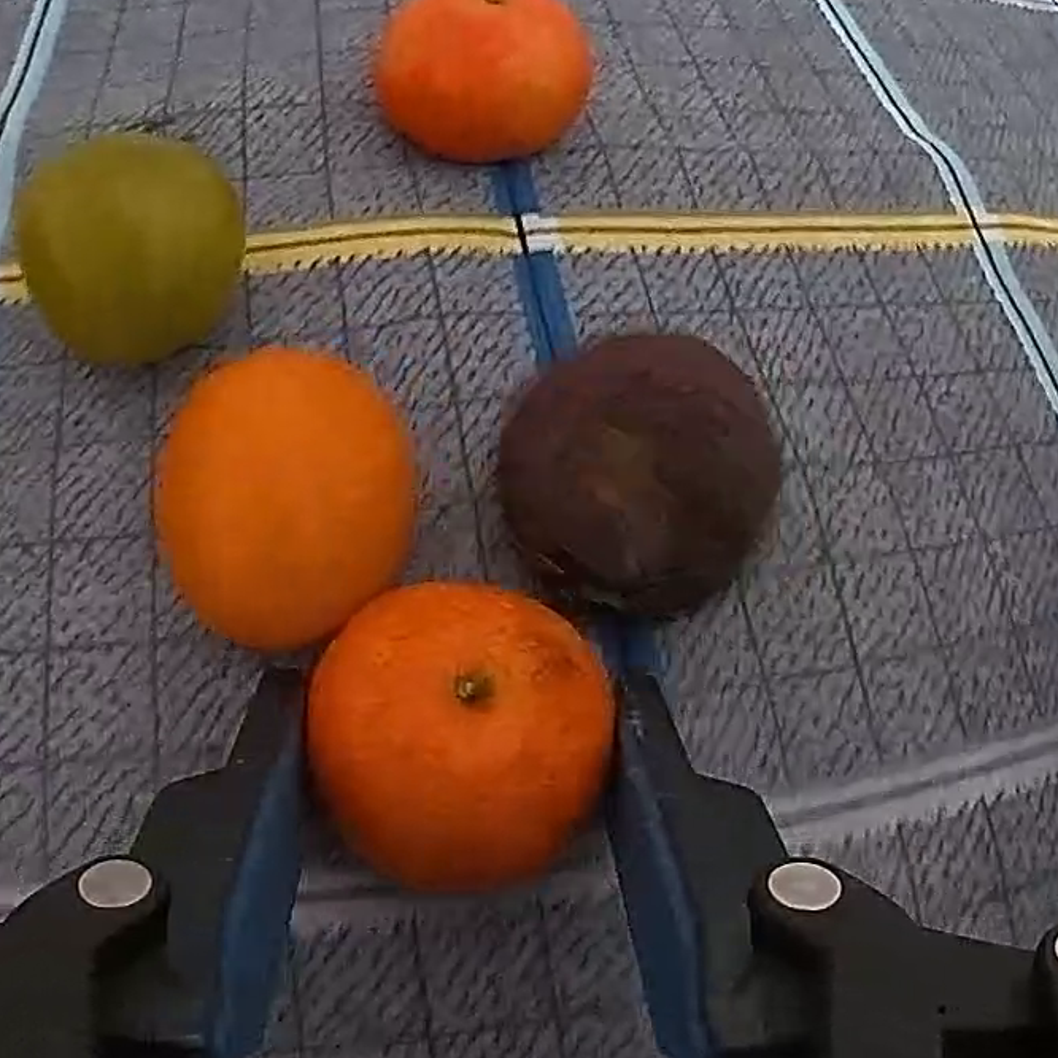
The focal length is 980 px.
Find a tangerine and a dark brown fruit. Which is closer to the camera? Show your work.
Tangerine: at (483, 65), depth ~ 16.6 cm
Dark brown fruit: at (642, 471), depth ~ 12.0 cm
Depths: 12.0 < 16.6
Answer: dark brown fruit
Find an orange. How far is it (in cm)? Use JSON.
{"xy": [285, 494], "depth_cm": 11.6}
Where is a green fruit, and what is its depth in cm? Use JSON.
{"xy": [129, 245], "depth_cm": 13.6}
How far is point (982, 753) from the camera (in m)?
0.129
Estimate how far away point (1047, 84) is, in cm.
22.8
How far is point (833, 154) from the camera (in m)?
0.197
